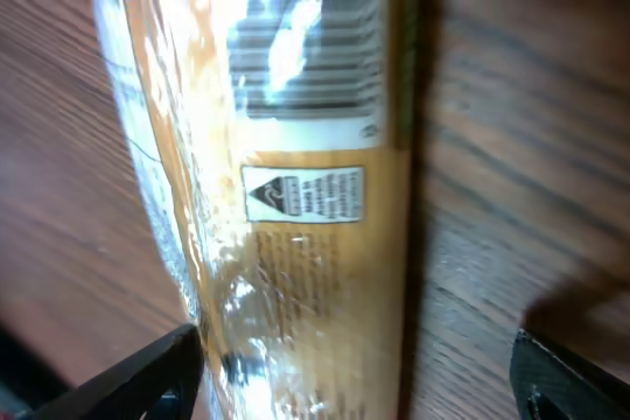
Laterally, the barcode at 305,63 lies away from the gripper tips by 8 mm left.
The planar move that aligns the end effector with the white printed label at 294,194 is 11 mm left and 43 mm up.
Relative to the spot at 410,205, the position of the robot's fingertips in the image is lower.
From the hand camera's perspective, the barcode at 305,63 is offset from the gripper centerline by 67 mm up.
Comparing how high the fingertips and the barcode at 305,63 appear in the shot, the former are lower.
